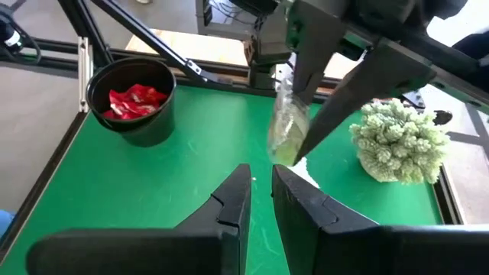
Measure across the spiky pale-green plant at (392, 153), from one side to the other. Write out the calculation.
True span ≈ 13.3 cm
Edge pixels: (382, 181), (411, 107)
Apparent span = √((411 - 382)² + (181 - 107)²) = 79 px
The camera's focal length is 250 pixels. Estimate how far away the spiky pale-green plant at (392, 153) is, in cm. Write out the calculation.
Distance from the camera = focal length × true span / apparent span = 250 × 13.3 / 79 = 42.1 cm
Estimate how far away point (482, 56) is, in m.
0.125
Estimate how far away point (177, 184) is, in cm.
45.5
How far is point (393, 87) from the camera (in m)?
0.118
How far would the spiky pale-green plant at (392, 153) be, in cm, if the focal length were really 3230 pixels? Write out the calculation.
Distance from the camera = focal length × true span / apparent span = 3230 × 13.3 / 79 = 543.8 cm
